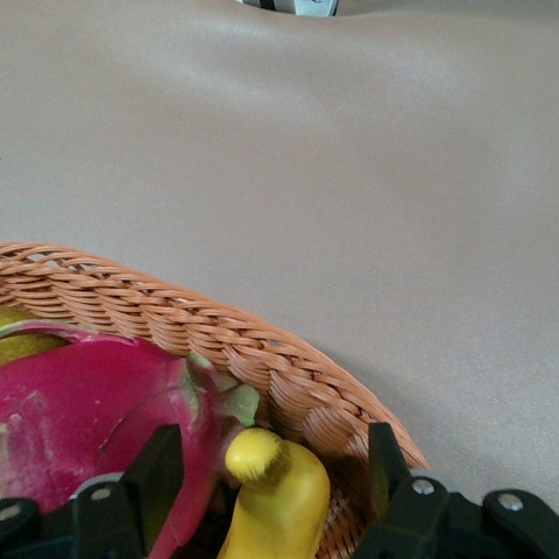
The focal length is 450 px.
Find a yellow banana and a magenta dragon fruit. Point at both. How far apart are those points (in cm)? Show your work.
Yellow banana: at (280, 502), depth: about 16.0 cm
Magenta dragon fruit: at (58, 408), depth: about 15.0 cm
Gap in the image plane: about 8.2 cm
Depth gap = 16.0 - 15.0 = 1.0 cm
Straight-line distance = sqrt(gap in the image plane^2 + depth gap^2) = sqrt(8.2^2 + 1.0^2) = 8.3 cm
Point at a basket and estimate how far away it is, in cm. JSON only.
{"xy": [105, 297], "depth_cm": 21.3}
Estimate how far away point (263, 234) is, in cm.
27.1
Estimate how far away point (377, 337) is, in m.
0.24
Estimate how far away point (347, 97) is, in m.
0.29
